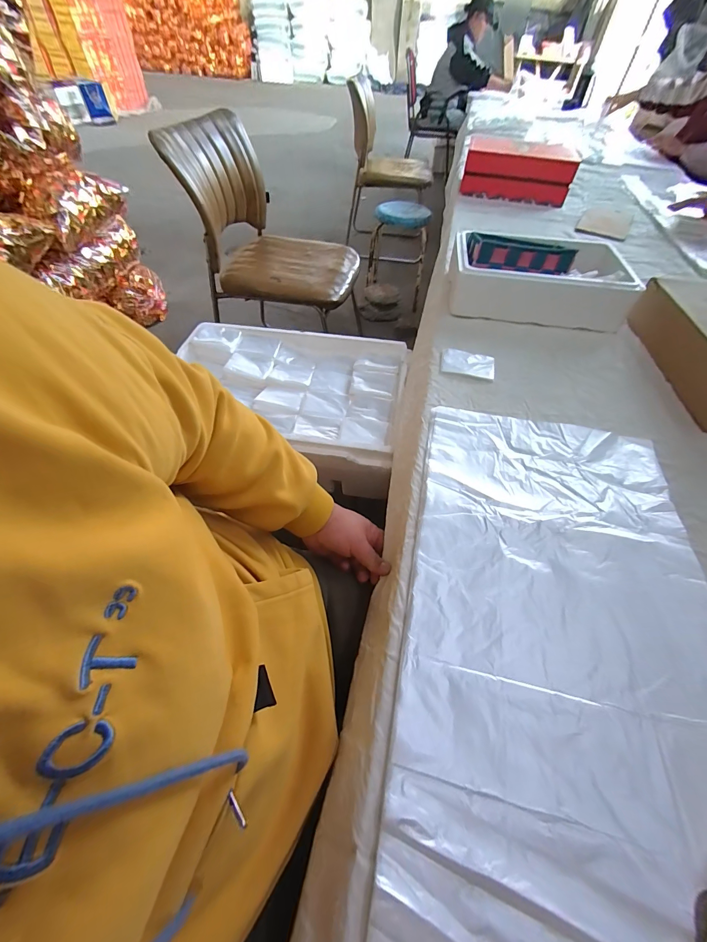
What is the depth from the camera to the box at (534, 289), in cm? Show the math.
Edges: (448, 272), (642, 291)
True size across the view ≈ 38.5 cm
Size in pixels = √((642 - 448)² + (291 - 272)²) = 195 px
Focal length ≈ 350 px
Distance = focal length × true size / size in pixels = 350 × 38.5 / 195 = 69.1 cm
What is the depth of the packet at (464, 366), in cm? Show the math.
Edges: (440, 359), (494, 369)
True size across the view ≈ 9.4 cm
Size in pixels = √((494 - 440)² + (369 - 359)²) = 55 px
Distance = focal length × true size / size in pixels = 350 × 9.4 / 55 = 59.8 cm
